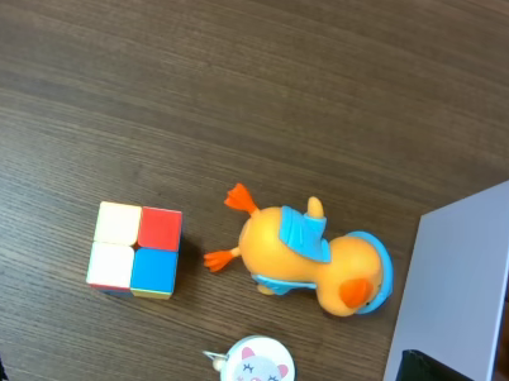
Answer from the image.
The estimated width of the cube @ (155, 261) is 2.3 centimeters.
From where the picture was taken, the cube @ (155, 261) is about 23.8 centimeters away.
